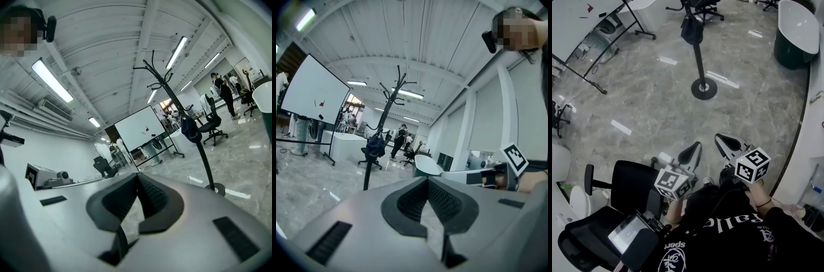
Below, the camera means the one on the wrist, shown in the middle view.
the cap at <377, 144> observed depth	2.1 feet
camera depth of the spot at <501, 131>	2.2 feet
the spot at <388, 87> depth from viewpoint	10.9 feet
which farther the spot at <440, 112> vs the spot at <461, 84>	The spot at <440, 112>
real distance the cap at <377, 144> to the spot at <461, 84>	7.3 feet
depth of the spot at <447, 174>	0.4 feet
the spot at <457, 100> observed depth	7.3 feet
